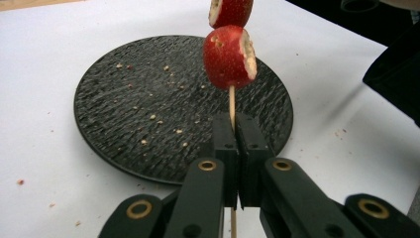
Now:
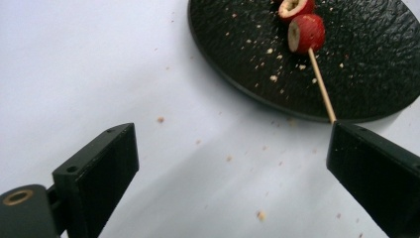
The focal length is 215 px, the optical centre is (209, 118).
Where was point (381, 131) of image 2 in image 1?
hidden
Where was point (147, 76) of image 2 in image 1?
[27, 138]
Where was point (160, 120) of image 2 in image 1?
[21, 182]
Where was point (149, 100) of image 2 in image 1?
[18, 162]
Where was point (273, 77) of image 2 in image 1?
[143, 141]
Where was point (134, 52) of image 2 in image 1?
[25, 115]
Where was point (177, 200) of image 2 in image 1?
out of view
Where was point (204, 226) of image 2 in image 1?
out of view
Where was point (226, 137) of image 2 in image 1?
[84, 199]
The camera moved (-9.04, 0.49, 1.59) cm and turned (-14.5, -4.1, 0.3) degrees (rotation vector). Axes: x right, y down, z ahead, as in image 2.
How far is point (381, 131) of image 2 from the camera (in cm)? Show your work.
Match in image 1: hidden, so can't triangulate
Depth by eye ≈ 16.5 cm
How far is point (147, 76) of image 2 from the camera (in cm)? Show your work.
Match in image 1: (27, 138)
Lens distortion: small
With the camera's turn undone = (27, 138) rotated by (14.5, 4.1, -0.3) degrees = (51, 84)
Parallax in x = 51 − 147 = -96 px
Pixels from centre = 51 − 209 = -158 px
Depth = (focal length × move right − pixels from centre × move ahead) / parallax = (215 × (-9.04) − (-158) × 1.59) / (-96) = (-1943.6 − (-251.22)) / (-96) = -1692.38 / (-96) = 17.6 cm
